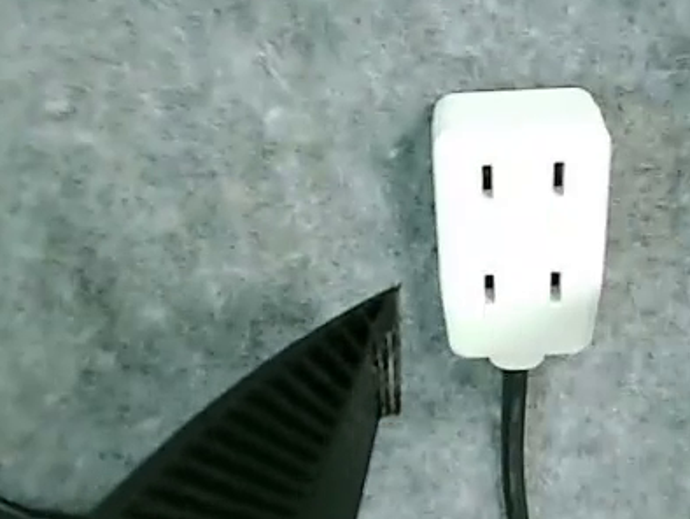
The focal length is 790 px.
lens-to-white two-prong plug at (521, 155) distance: 129 mm
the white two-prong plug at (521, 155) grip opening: 29 mm
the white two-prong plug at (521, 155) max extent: 51 mm
